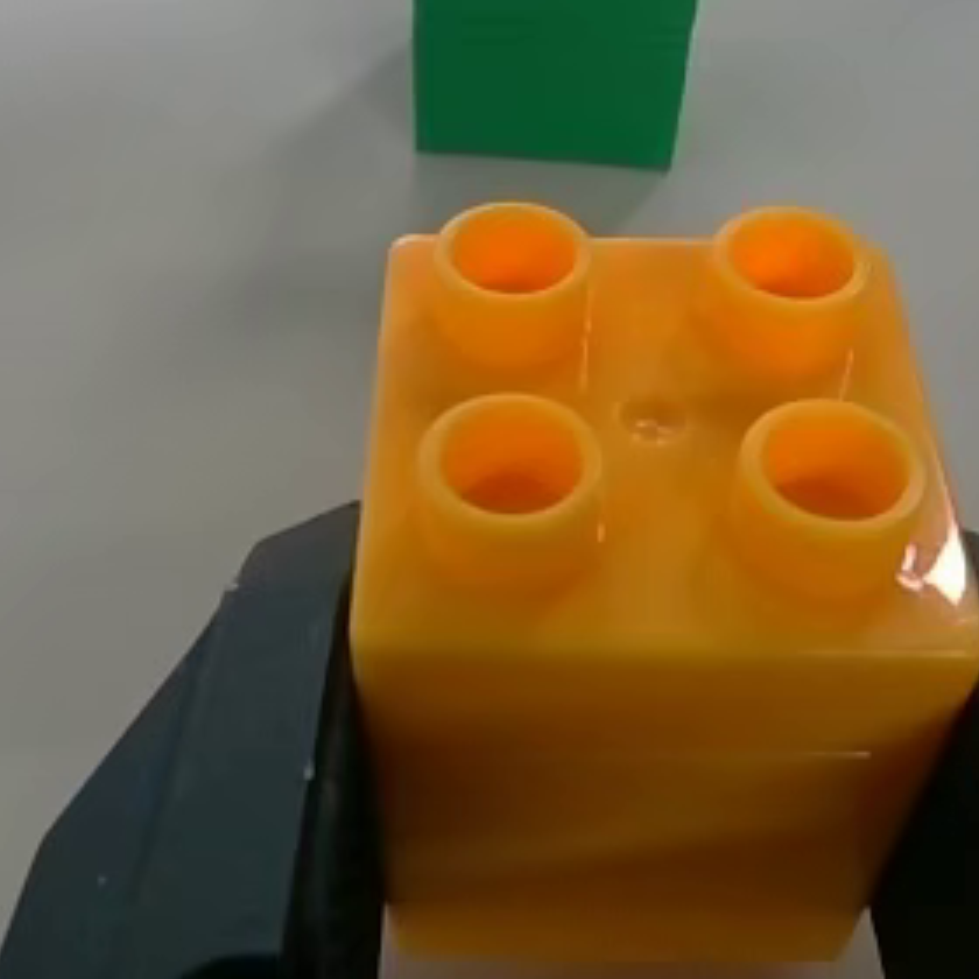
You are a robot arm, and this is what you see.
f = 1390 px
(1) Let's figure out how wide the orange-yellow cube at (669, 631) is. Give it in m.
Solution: around 0.032 m
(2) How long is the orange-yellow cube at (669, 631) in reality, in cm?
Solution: around 4.5 cm
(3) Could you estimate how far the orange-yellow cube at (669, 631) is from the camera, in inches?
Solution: around 2.7 in
